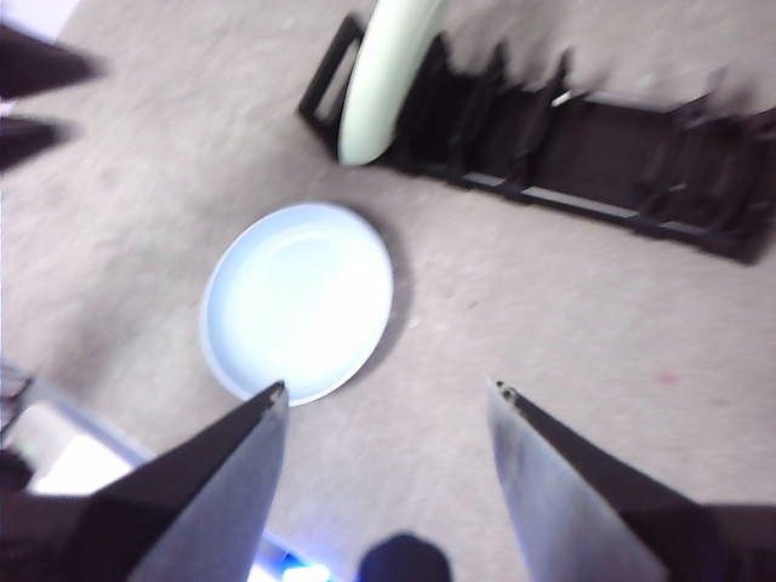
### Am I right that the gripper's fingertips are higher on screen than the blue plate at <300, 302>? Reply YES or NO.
NO

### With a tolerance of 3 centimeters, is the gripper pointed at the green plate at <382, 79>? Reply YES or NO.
NO

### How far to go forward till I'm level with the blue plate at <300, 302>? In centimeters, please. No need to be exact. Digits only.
38

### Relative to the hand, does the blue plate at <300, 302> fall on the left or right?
left

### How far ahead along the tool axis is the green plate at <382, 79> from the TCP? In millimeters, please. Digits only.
314

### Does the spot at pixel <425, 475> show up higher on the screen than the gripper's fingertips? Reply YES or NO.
NO

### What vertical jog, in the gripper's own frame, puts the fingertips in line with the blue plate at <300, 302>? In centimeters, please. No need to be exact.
down: 13

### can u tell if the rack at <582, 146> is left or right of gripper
right

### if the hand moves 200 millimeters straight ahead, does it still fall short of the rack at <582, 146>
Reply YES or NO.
YES

